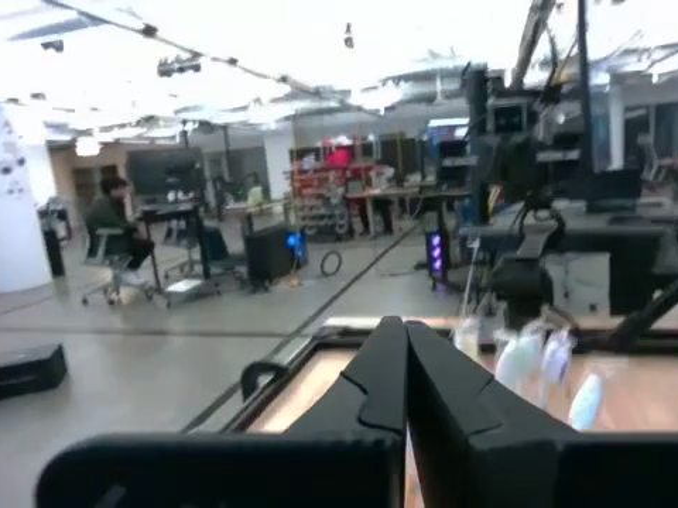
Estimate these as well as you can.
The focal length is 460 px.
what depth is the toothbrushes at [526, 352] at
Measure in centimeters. Depth: 34.5 centimeters.
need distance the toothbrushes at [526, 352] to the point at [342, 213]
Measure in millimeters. Somewhere around 5525 millimeters.
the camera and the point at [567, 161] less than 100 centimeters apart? yep
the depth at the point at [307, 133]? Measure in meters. Roughly 5.808 meters.
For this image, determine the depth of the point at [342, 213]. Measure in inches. About 229.8 inches.
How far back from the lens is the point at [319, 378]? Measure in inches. It's about 31.7 inches away.
